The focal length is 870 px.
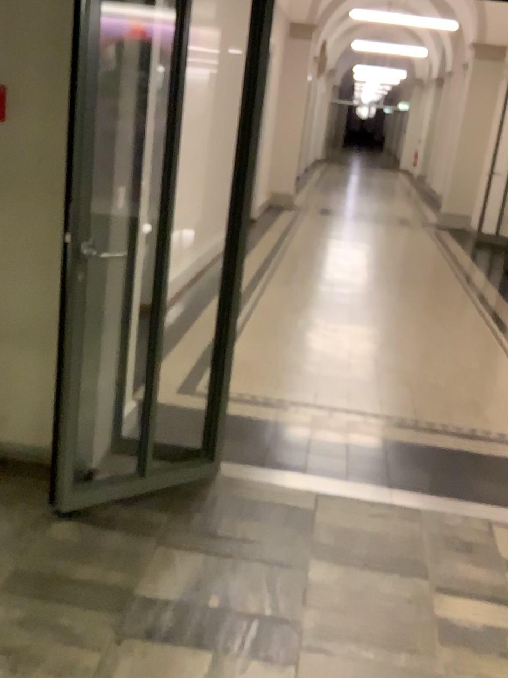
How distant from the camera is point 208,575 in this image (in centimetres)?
308

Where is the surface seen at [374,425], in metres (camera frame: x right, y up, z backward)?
(0.66, -0.48, -4.75)

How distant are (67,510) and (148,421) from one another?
51 centimetres

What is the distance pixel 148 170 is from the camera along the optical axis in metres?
3.78

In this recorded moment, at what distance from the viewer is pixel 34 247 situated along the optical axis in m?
3.59

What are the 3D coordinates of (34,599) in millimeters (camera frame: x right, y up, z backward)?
(-718, -853, -2800)

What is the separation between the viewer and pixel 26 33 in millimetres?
3390

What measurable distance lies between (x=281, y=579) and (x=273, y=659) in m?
0.48

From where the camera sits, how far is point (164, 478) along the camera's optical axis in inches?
145

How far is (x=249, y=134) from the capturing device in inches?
140

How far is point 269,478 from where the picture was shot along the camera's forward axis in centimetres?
393

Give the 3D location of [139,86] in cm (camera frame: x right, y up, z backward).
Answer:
(-47, 105, -365)

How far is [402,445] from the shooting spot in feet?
14.9

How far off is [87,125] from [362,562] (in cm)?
190

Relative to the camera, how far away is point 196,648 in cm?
266
